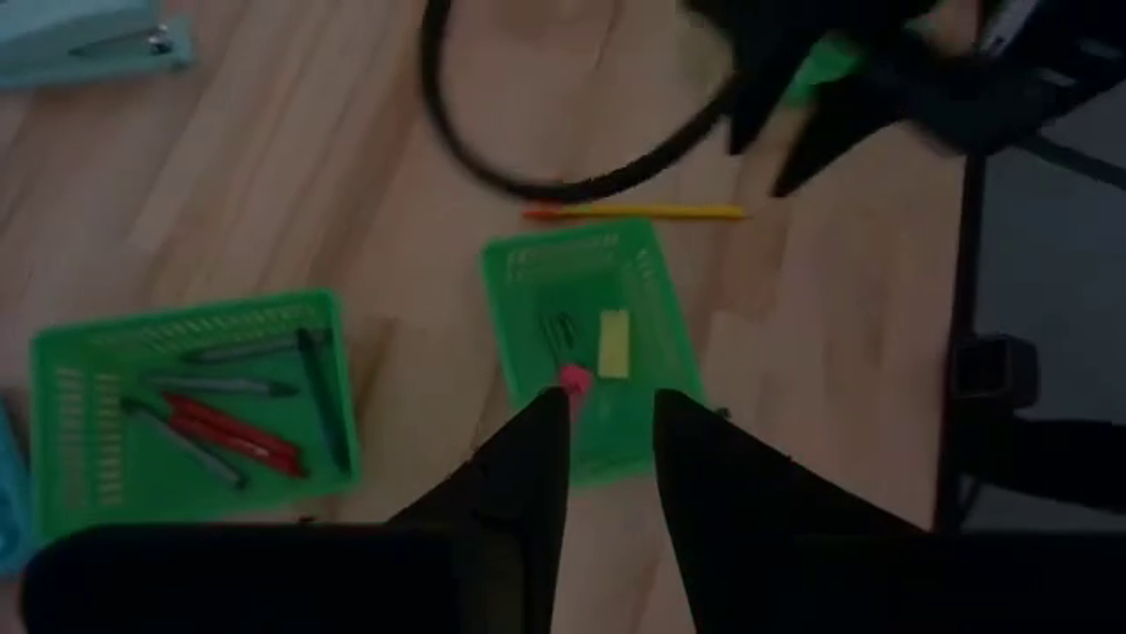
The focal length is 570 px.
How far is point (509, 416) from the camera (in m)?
0.381
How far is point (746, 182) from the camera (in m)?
0.455
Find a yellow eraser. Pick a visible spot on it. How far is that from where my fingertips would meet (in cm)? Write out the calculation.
Where the fingertips would meet: at (619, 421), depth ≈ 11.0 cm
Yellow eraser: at (616, 317), depth ≈ 40.1 cm
Forward = object depth - fingertip depth = 40.1 - 11.0 = 29.1 cm
Right of the fingertips ≈ 2.5 cm
Down from the fingertips ≈ -2.2 cm
Distance = sqrt(forward^2 + right^2 + down^2) = sqrt(29.1^2 + 2.5^2 + (-2.2)^2) = 29.3 cm
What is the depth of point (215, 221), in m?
0.378
